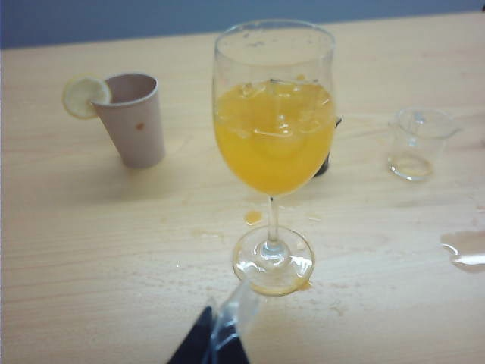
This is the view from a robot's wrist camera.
Which way does the juice slide in the picture if it's pulled toward the measuring cup at column 421, row 132, right or left? right
If the camera faces along -z, as in OpenGL, which would have the smaller z coordinate, the juice or the measuring cup at column 421, row 132? the measuring cup
For which would a laser rangefinder at the camera measure a shorter light flight time: the beige paper cup at column 132, row 121 or the juice? the juice
Working rightmost-first in the camera view, which should be grasped before the other, the measuring cup at column 421, row 132 or the juice? the measuring cup
A hand reaching in from which edge of the photo is more likely to knock the beige paper cup at column 132, row 121, left or right? left
